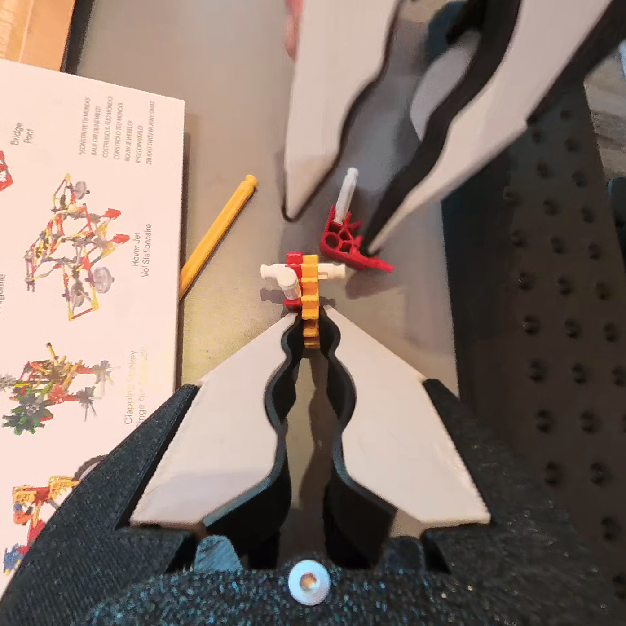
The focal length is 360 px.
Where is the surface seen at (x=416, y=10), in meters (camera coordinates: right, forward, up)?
(0.063, 0.239, 0.180)

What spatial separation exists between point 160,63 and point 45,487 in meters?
0.185

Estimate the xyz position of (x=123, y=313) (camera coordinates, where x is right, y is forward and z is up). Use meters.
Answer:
(-0.066, 0.128, -0.001)

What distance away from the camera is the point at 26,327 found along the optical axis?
118 millimetres

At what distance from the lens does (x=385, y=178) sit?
0.636 feet

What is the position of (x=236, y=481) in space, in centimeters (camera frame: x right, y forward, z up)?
(-1.5, 6.7, -3.3)

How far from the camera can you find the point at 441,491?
6.4 cm

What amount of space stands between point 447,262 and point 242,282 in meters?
0.103

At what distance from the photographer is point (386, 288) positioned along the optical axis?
174mm

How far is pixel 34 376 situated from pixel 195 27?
181 mm

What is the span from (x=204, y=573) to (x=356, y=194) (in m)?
0.171

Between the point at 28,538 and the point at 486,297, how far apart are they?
19.0cm

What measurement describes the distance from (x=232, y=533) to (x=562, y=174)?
9.03 inches

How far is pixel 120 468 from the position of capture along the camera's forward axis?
2.75 inches

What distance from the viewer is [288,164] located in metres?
0.122

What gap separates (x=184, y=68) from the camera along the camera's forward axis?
7.33 inches

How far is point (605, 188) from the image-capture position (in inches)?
8.03

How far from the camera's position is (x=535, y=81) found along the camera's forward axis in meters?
0.111
